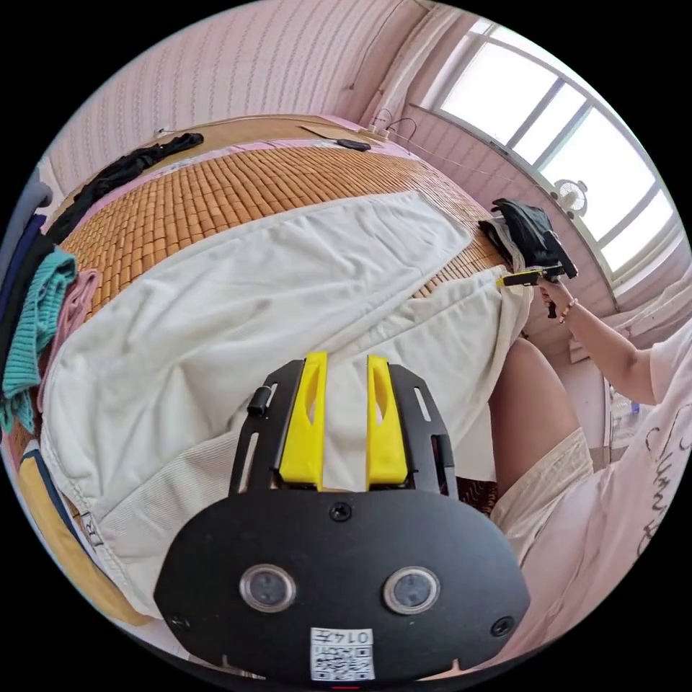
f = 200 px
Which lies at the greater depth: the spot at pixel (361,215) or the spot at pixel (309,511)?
spot at pixel (361,215)
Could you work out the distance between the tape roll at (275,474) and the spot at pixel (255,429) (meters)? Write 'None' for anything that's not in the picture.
None
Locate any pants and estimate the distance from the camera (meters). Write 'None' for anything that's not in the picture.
(238,303), 0.213 meters
